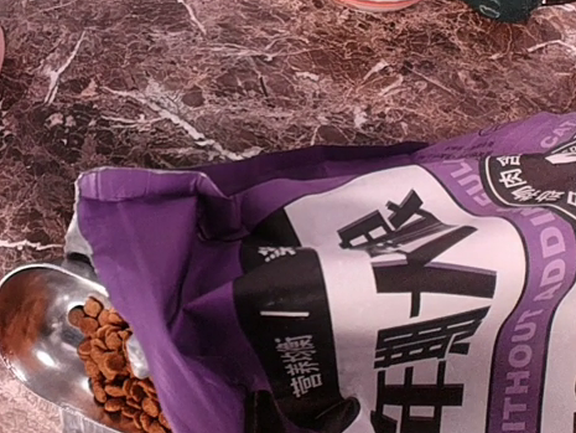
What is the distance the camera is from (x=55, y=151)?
10.86 inches

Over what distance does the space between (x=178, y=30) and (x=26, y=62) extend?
0.139 metres

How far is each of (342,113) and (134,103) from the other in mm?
147

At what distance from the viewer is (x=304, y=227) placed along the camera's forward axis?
12.6 cm

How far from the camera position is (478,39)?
28.7cm

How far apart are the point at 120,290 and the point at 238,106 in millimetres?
210

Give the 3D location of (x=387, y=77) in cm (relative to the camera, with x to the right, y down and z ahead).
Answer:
(7.1, -9.5, 28.1)

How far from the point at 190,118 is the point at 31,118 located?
0.134m

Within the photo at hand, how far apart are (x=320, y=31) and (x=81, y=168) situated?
19.9 centimetres

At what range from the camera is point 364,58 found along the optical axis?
0.284 metres

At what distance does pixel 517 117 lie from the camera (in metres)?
0.272

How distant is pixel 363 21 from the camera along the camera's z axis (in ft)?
0.958

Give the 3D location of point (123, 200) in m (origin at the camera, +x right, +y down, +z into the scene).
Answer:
(-0.046, -0.004, 0.113)

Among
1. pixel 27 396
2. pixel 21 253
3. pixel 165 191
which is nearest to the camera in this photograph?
pixel 165 191

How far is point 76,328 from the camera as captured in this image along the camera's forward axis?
0.144 metres

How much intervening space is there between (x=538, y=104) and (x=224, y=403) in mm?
302

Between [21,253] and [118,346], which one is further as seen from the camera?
[21,253]

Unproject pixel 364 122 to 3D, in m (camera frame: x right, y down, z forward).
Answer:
(0.051, -0.061, 0.274)

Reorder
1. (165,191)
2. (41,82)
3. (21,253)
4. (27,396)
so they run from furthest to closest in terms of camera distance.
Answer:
(41,82) > (21,253) > (27,396) > (165,191)

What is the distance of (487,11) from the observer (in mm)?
286

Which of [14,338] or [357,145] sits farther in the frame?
[357,145]

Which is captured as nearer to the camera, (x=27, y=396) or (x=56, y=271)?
(x=56, y=271)

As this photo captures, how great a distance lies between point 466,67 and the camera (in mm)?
282
